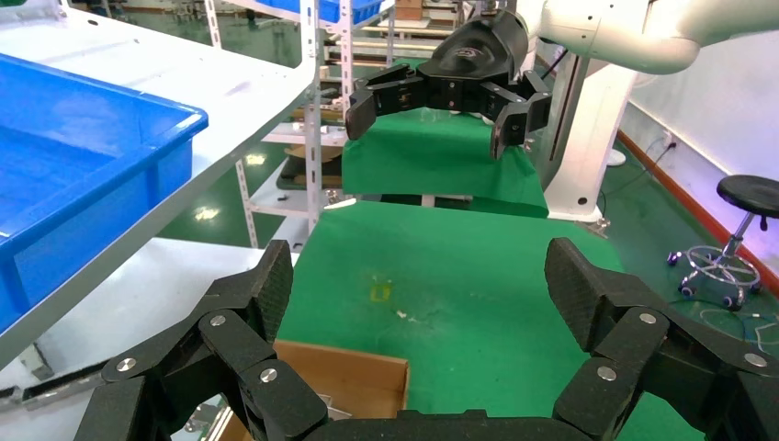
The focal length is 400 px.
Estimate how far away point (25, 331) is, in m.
0.225
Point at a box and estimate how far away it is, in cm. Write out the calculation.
Pixel: (364, 378)
Edge pixels: (334, 406), (344, 349)
Apparent size = √((344 - 334)² + (406 - 349)²) = 58 px
Real size ≈ 7.0 cm
Distance = focal length · real size / apparent size = 400 · 7.0 / 58 = 48.3 cm
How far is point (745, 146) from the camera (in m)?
2.221
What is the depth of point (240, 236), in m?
2.153
